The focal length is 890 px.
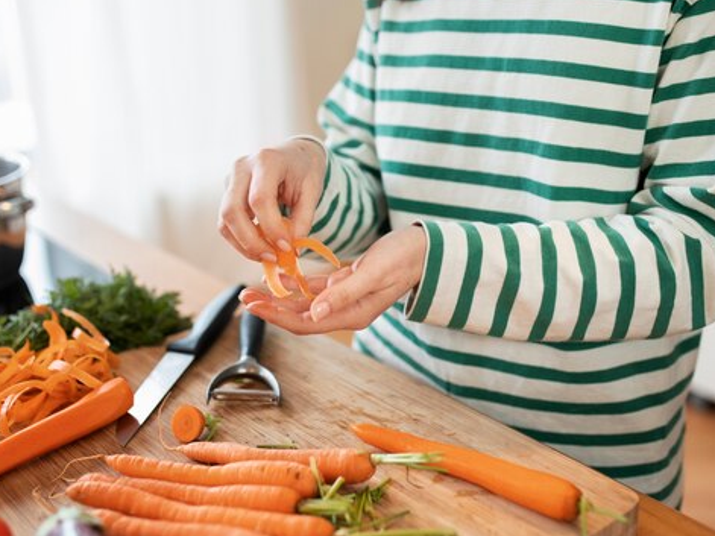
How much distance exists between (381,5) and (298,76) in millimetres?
1568

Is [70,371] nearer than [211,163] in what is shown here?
Yes

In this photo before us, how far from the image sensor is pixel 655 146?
0.91 meters

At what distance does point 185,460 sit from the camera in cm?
89

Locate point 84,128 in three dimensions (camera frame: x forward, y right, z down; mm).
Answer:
(2334, -722, -369)

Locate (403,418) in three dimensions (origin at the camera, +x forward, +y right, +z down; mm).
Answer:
(955, 49, 161)

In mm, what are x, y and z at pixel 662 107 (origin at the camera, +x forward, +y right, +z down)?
(897, 307, -162)

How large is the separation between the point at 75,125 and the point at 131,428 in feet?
5.13

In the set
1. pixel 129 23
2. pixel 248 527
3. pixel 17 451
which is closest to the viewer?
pixel 248 527

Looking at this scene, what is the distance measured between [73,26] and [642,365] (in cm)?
176

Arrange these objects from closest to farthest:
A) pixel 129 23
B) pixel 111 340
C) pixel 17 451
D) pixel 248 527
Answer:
pixel 248 527, pixel 17 451, pixel 111 340, pixel 129 23

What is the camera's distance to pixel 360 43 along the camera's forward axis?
1.21 m

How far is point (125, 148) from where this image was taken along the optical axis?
7.92ft

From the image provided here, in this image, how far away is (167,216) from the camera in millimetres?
2598

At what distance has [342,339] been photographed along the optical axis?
270 centimetres

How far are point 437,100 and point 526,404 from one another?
1.23ft

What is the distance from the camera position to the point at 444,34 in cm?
107

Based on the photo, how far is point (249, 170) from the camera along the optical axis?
96 centimetres

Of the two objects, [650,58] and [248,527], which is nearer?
[248,527]

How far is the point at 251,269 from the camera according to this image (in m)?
2.79

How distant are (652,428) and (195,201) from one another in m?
1.82

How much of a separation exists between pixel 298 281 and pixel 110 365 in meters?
0.30
